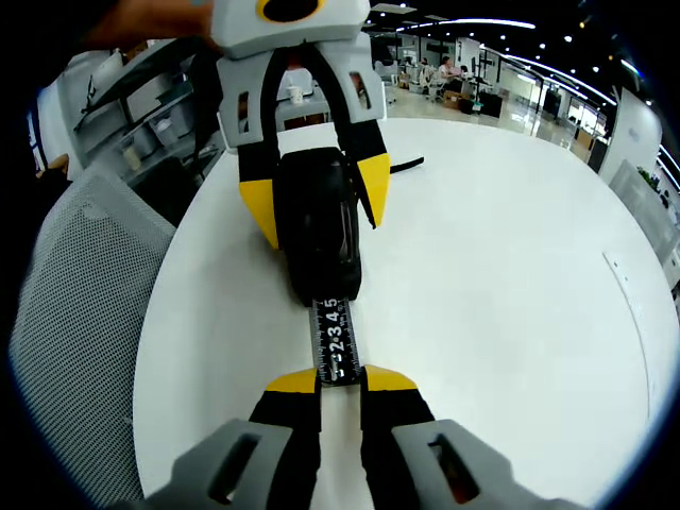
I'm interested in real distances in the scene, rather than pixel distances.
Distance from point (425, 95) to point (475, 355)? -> Looks like 531.4 centimeters.
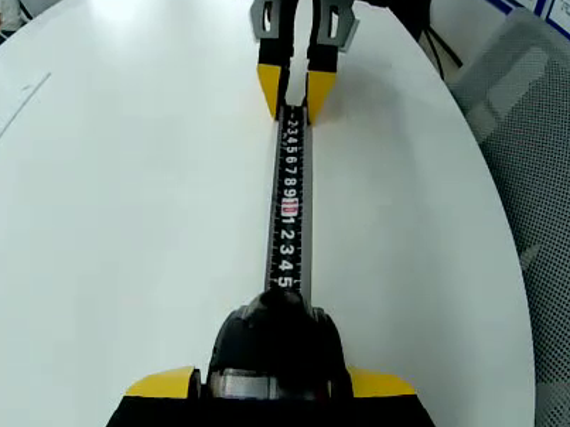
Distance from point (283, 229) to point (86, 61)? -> Looks like 45.1 centimeters.
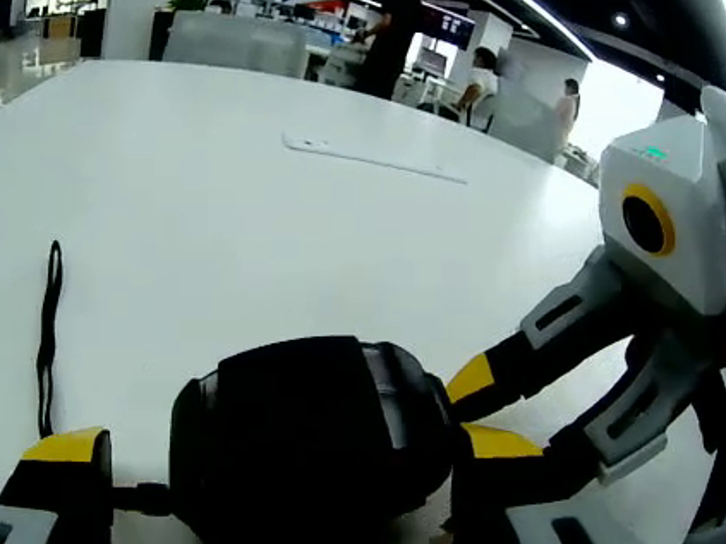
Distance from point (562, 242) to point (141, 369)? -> Looks like 50.4 centimeters.
